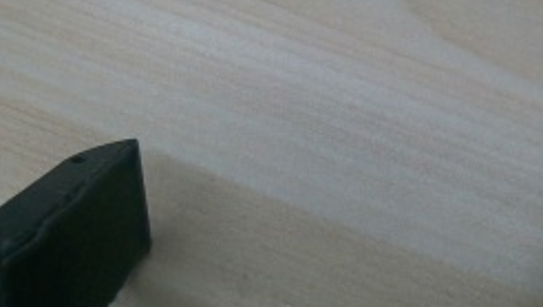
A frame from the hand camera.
From the lens, the spot at [318, 54] is about 11.8 centimetres away.
A string stretched from the spot at [318, 54] to the spot at [188, 102] would measure 3.3 centimetres.
The depth of the spot at [431, 20] is 11.8 centimetres.
The depth of the spot at [294, 140] is 10.9 centimetres.
The image puts the spot at [451, 82] at a depth of 11.0 centimetres.
